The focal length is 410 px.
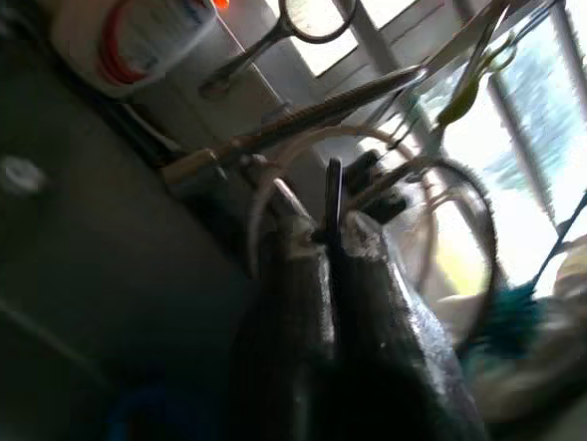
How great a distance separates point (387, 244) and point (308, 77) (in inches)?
16.97

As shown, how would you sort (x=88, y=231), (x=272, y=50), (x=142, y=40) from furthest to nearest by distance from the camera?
(x=272, y=50) → (x=88, y=231) → (x=142, y=40)

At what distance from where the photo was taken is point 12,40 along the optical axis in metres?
0.314

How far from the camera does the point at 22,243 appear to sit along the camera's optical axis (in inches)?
14.21

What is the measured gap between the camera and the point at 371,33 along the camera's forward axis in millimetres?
446

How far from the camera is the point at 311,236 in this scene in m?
0.079

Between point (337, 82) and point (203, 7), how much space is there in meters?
0.198

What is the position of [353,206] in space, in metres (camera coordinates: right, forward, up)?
(0.069, 0.450, 0.017)

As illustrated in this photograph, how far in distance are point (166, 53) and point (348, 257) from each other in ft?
1.094

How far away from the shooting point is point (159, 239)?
399 mm

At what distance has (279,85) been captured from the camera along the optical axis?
442mm

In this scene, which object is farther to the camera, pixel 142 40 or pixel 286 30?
pixel 286 30

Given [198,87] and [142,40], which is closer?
[142,40]

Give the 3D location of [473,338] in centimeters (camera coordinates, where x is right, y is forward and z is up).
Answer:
(16.7, 36.4, -11.0)

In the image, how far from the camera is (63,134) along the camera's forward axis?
345 mm

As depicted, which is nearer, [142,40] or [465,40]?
[142,40]

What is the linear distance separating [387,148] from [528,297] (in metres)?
0.212

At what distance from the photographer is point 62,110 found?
0.340 m

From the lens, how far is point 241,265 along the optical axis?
432 millimetres

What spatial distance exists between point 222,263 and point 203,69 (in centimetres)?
20.6

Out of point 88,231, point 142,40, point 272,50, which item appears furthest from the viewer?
point 272,50

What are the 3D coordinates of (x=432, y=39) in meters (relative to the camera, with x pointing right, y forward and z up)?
(0.184, 0.514, 0.240)

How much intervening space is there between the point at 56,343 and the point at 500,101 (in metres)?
0.644
